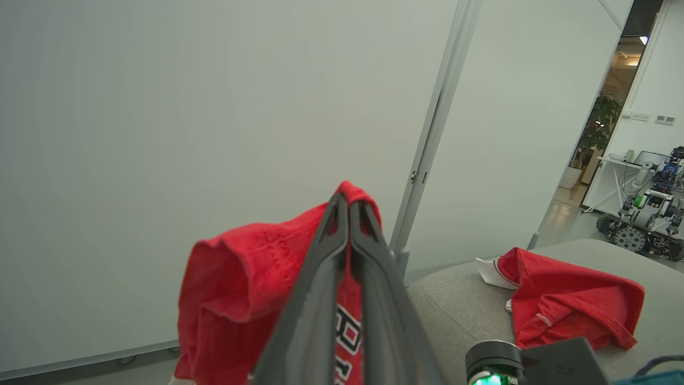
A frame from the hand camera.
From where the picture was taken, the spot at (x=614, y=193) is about 309.2 centimeters away.
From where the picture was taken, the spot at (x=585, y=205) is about 350.2 centimeters away.
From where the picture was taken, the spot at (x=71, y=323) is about 47.1 centimeters away.
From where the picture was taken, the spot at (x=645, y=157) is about 285.8 centimeters away.
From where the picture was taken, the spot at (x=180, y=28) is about 39.0 centimeters away.
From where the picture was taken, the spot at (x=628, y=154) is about 305.7 centimeters away.
